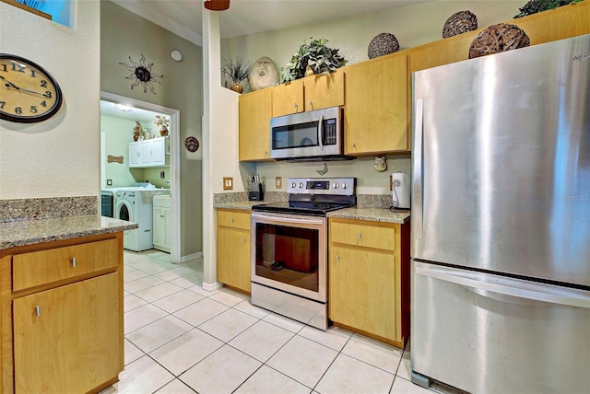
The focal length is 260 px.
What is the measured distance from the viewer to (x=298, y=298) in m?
2.09

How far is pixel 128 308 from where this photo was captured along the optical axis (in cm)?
230

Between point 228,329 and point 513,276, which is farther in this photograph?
point 228,329

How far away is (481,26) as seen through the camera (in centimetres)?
201

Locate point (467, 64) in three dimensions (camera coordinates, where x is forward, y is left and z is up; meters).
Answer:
(1.25, -0.82, 0.62)

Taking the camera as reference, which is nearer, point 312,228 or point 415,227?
point 415,227

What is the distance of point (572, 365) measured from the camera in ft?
3.61

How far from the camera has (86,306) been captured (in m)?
1.27

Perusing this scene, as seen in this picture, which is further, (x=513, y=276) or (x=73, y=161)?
(x=73, y=161)

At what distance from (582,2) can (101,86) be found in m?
3.74

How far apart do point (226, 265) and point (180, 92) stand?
7.70ft

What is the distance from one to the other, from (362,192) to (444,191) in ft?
3.56

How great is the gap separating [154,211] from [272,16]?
316 centimetres

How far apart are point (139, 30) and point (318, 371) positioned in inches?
148

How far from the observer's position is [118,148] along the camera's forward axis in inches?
212

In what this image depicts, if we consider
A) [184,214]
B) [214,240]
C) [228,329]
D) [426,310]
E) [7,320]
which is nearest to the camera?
[7,320]

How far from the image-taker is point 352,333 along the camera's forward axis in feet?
6.35

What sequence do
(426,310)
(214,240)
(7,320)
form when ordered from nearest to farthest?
(7,320) → (426,310) → (214,240)

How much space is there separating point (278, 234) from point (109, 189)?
4424mm

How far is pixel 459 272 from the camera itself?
1305mm

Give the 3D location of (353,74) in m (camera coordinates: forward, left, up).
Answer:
(2.14, -0.47, 1.00)

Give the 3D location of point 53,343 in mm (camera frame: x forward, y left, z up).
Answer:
(1164, 1060, -647)

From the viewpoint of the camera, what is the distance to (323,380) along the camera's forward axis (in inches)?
58.2
